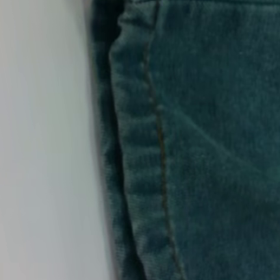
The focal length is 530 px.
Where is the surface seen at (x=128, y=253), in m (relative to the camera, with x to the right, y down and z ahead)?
(-0.004, 0.040, 0.184)

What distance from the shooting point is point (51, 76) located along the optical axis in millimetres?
179

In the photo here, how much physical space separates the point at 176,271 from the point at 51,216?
5.1 centimetres

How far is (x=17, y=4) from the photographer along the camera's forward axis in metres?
0.177

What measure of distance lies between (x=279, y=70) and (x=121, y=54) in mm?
81

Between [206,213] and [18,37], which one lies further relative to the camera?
[206,213]

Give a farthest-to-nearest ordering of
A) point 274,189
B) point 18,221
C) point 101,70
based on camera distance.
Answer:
point 274,189
point 101,70
point 18,221

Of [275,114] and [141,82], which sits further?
[275,114]

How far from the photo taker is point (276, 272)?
217 mm

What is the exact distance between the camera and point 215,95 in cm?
21.4

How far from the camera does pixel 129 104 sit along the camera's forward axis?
0.193 m

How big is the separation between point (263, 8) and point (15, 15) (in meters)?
0.103

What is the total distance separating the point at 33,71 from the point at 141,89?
4.1 cm

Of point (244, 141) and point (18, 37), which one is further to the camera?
point (244, 141)

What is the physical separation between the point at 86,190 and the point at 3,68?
0.048 metres

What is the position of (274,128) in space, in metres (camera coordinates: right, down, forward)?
(0.060, -0.005, 0.233)

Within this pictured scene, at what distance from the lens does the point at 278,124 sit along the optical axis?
235mm

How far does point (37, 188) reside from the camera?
6.69 inches

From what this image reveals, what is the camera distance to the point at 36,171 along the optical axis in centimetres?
17.1

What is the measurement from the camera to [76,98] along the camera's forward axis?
0.183 metres

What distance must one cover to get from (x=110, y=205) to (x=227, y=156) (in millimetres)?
57

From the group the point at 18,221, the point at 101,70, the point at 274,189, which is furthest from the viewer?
the point at 274,189

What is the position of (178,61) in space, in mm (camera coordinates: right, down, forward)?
(15, -30, 205)
